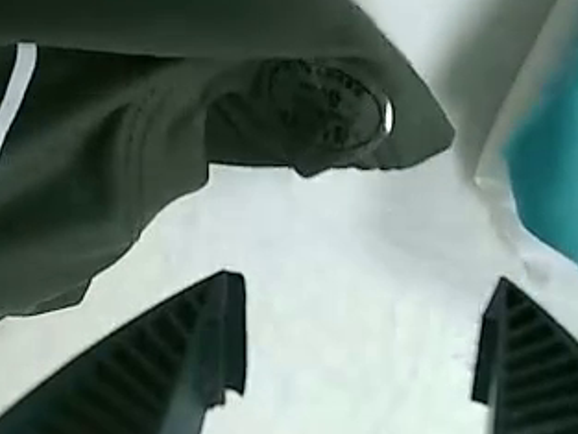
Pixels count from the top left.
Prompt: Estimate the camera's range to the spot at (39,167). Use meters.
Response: 0.225 m.

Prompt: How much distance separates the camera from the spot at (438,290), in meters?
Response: 0.268 m.

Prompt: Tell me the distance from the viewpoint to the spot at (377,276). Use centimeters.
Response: 26.4 cm.

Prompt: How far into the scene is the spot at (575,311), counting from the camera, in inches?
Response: 10.8 in.

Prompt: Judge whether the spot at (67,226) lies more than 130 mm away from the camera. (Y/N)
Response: Y.

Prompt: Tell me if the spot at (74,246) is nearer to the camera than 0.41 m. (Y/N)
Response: Y.

